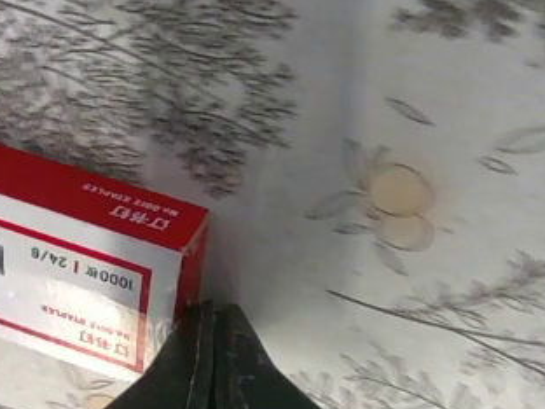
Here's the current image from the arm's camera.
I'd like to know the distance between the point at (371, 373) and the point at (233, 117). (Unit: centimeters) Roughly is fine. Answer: 6 cm.
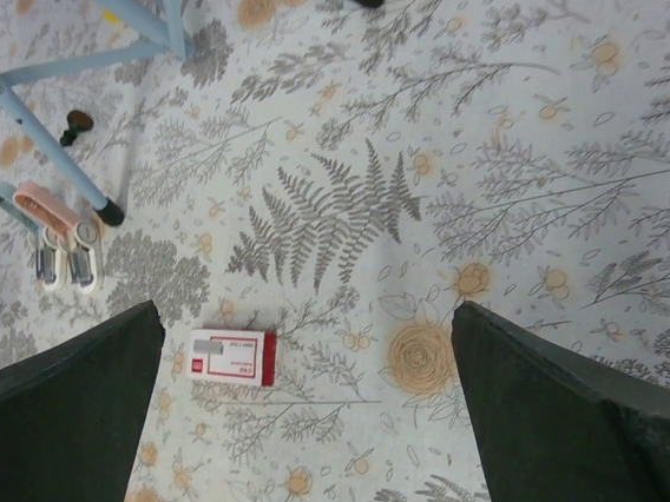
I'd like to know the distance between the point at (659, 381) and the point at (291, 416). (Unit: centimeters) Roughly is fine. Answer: 21 cm.
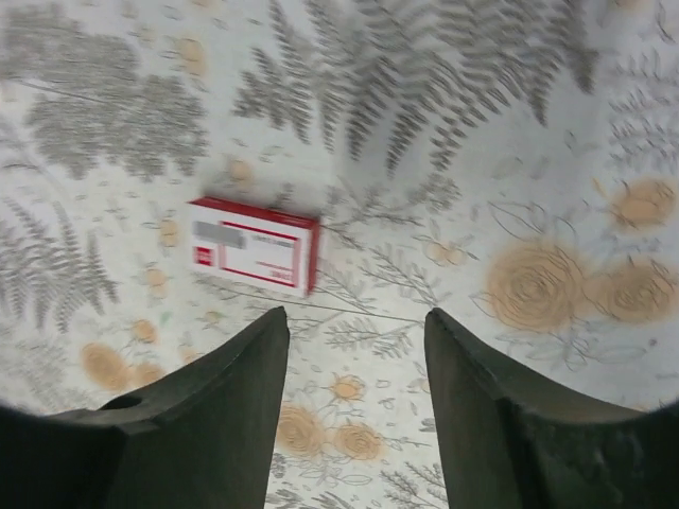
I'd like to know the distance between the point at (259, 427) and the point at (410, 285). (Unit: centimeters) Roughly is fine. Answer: 13 cm.
